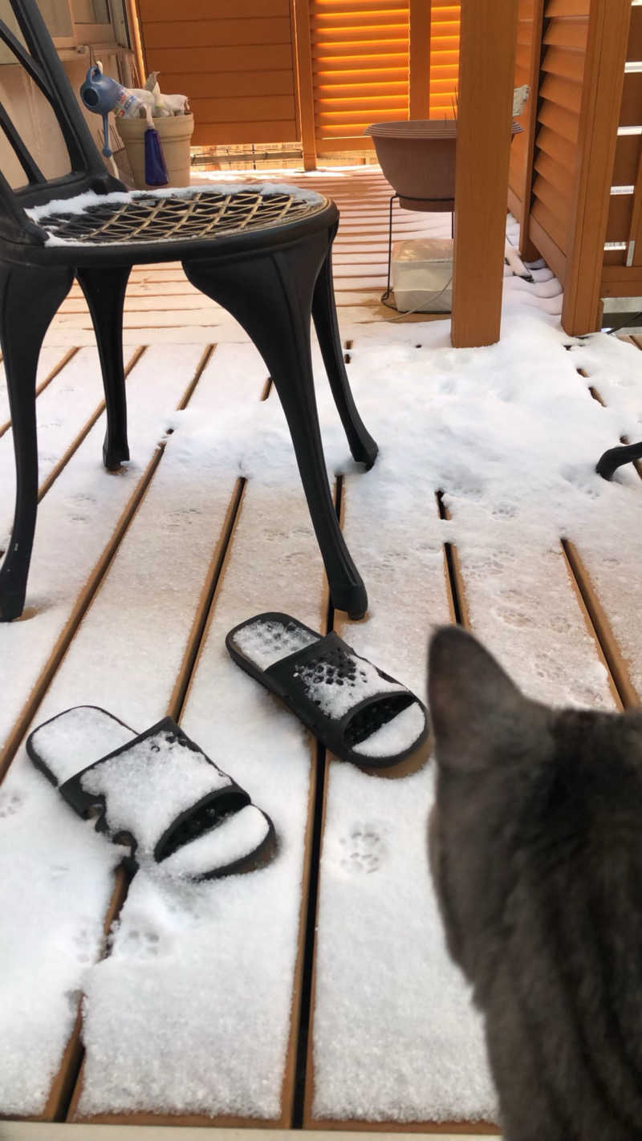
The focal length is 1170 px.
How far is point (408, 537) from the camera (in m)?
1.523
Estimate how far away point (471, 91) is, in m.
1.826
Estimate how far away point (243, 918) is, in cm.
112.6
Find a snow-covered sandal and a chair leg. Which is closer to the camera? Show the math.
Snow-covered sandal: at (152, 792), depth ≈ 119.2 cm
Chair leg: at (291, 373), depth ≈ 131.7 cm
Depths: 119.2 < 131.7
Answer: snow-covered sandal
